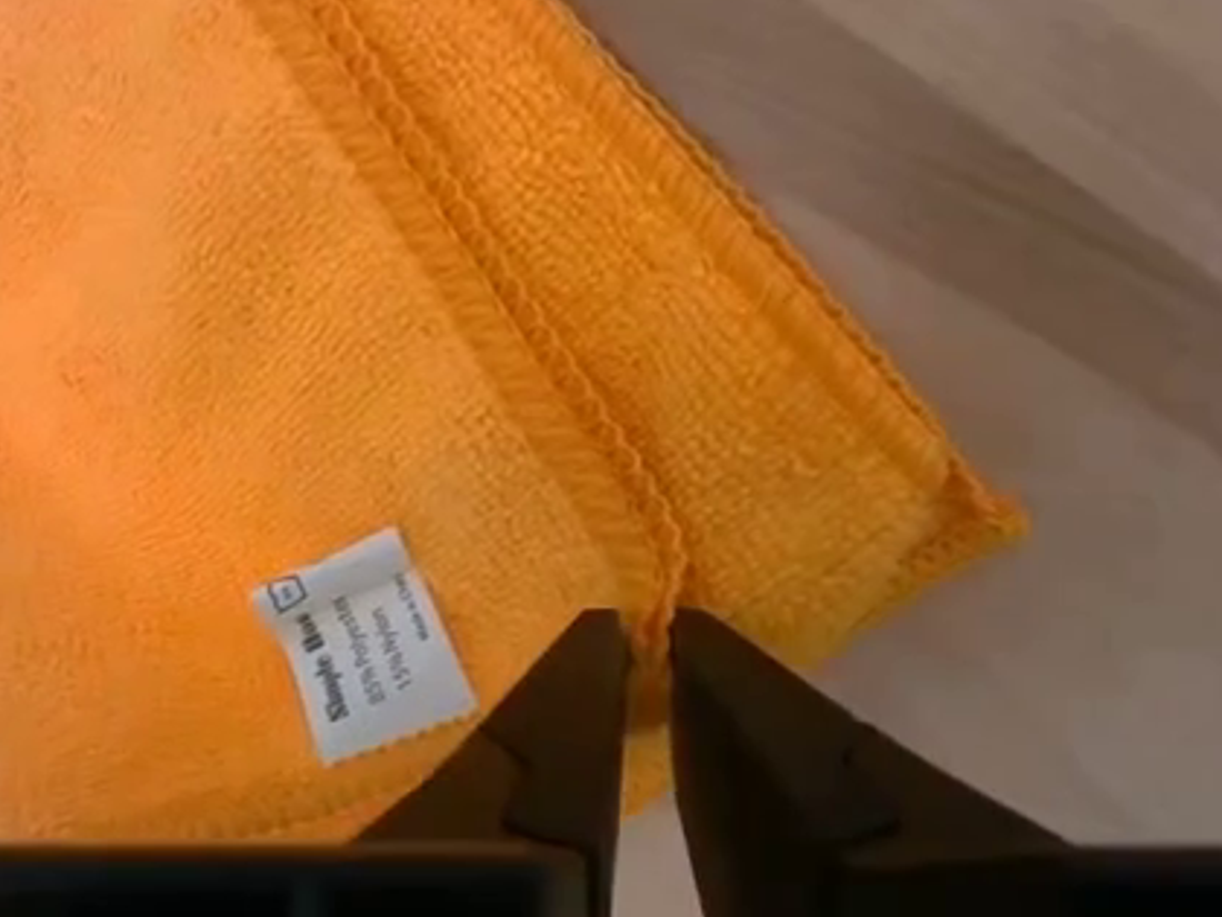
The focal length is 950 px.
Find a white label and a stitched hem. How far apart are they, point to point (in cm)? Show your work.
White label: pixel (356, 641), depth ≈ 13.4 cm
Stitched hem: pixel (618, 522), depth ≈ 11.8 cm
Offset across the image ≈ 4.0 cm
Depth offset = 13.4 − 11.8 = 1.6 cm
Distance = √(offset across the image² + depth offset²) = √(4.0² + 1.6²) = 4.3 cm
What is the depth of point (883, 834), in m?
0.060
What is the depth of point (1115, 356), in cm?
9.9
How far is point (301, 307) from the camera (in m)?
0.130
